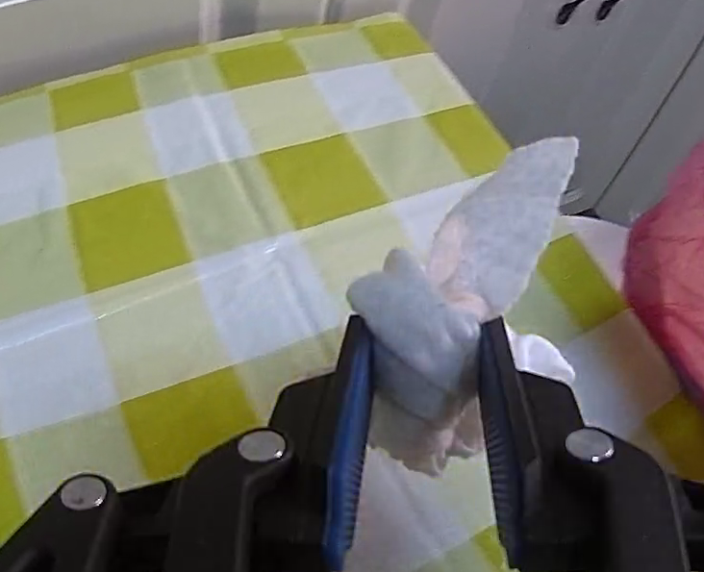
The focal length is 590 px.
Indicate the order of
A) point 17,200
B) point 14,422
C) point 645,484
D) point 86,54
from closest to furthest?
point 645,484, point 14,422, point 17,200, point 86,54

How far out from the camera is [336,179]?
0.326 meters

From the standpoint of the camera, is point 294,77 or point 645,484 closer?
point 645,484

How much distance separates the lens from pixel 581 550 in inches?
2.61

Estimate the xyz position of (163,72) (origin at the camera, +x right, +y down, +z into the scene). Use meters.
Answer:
(-0.124, -0.131, 0.349)

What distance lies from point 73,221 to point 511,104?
502 millimetres

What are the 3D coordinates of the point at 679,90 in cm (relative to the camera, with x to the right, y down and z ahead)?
(49.1, -28.3, 75.9)

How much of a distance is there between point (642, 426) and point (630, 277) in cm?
10.2

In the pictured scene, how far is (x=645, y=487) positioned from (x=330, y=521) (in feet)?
0.131

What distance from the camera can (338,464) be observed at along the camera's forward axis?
0.260 ft

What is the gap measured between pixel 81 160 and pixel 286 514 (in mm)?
288

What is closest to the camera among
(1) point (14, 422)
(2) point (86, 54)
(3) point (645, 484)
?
(3) point (645, 484)

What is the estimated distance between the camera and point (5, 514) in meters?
0.207

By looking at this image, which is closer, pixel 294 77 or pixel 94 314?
pixel 94 314

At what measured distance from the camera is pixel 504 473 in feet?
0.265

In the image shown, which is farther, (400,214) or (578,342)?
(400,214)

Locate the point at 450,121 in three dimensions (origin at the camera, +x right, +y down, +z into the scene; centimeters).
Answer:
(6.3, -10.5, 36.7)

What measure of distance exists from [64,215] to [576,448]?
28.3 cm

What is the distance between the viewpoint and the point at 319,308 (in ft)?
0.929

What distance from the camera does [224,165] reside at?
1.046ft

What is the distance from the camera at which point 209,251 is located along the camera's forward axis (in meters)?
0.289

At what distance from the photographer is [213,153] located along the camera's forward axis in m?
0.322

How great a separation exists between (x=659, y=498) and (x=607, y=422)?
0.229m
